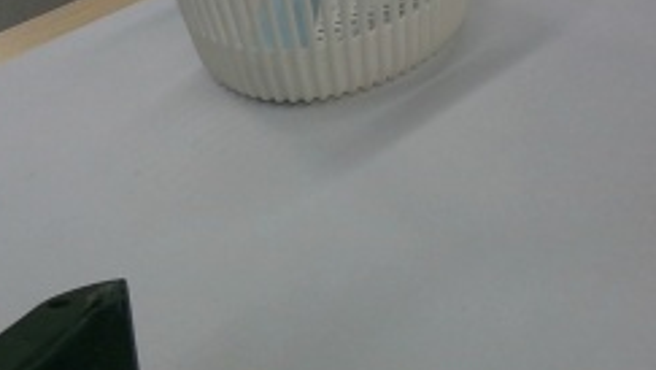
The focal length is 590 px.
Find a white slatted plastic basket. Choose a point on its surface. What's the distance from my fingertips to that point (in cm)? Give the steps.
Where the fingertips would meet: at (414, 298), depth ≈ 11.4 cm
White slatted plastic basket: at (314, 9), depth ≈ 24.3 cm
Forward = object depth − fingertip depth = 24.3 − 11.4 = 12.9 cm
Right of the fingertips ≈ -3.1 cm
Down from the fingertips ≈ -11.2 cm
Total distance = √(forward² + right² + down²) = √(12.9² + (-3.1)² + (-11.2)²) = 17.4 cm
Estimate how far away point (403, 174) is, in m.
0.249
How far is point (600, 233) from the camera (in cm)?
21.5
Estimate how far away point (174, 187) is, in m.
0.258
